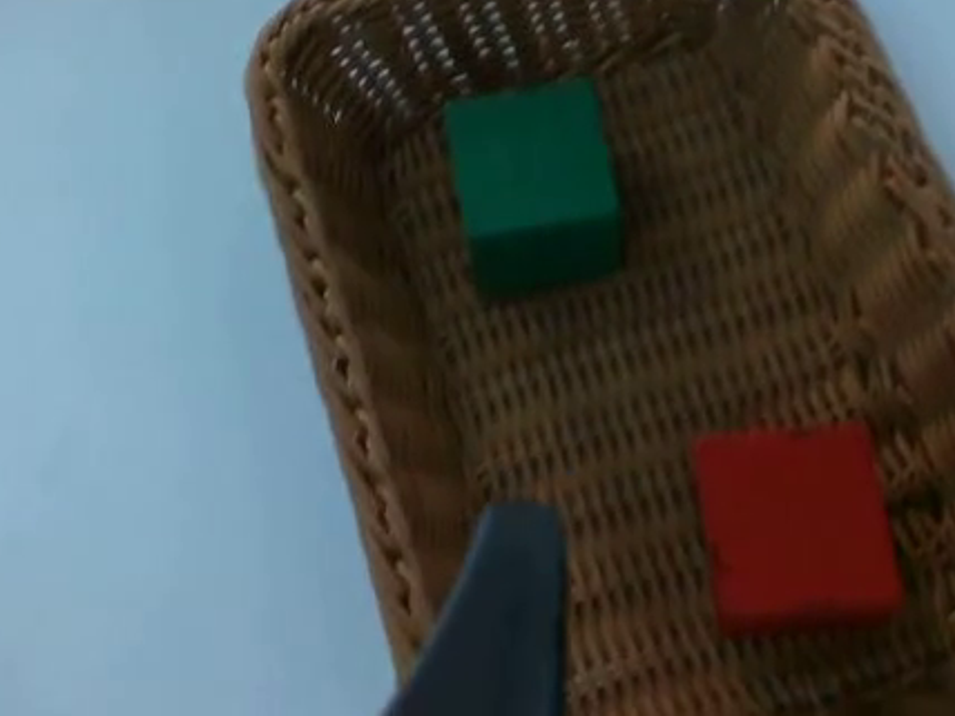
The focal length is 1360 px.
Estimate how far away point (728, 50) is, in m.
0.484
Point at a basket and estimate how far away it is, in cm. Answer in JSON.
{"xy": [313, 206], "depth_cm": 42.1}
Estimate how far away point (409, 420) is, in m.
0.415
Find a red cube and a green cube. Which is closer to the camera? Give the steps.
Red cube: pixel (797, 525), depth ≈ 36.7 cm
Green cube: pixel (534, 184), depth ≈ 41.9 cm
Depths: 36.7 < 41.9
Closer: red cube
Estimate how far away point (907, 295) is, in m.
0.412
